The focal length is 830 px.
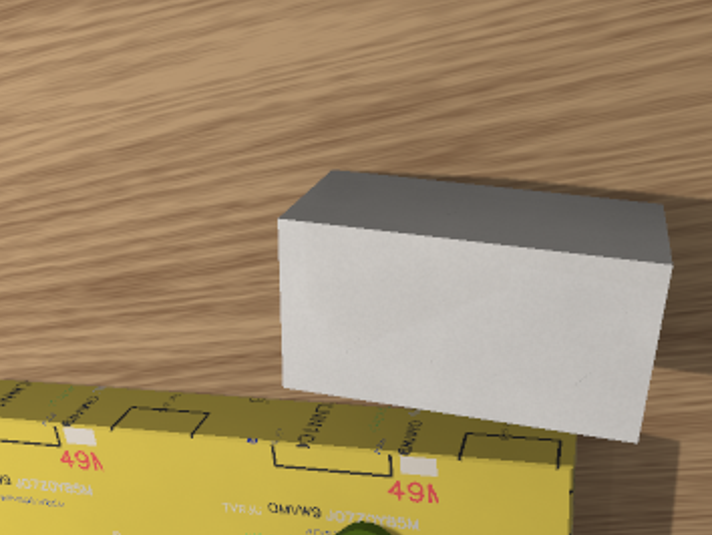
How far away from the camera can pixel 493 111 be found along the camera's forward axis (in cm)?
19.6

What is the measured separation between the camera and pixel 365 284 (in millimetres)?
179

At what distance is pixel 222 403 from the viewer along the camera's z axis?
245 mm

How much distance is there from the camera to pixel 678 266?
0.197 metres

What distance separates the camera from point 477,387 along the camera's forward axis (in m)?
0.181

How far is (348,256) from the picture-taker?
17.7 cm

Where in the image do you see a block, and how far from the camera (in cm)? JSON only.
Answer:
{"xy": [475, 300], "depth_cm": 17.3}

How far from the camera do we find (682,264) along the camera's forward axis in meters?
0.196

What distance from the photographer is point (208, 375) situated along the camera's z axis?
0.817 feet
